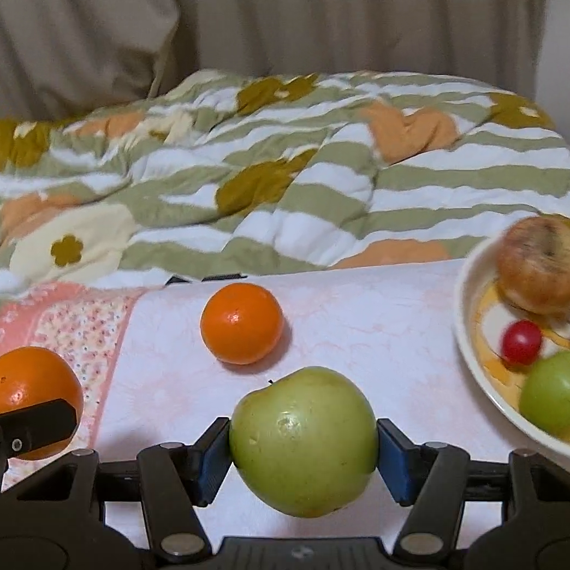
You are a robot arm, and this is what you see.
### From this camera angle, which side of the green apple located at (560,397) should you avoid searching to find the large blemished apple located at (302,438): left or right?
right

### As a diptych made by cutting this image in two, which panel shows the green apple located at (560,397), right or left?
right

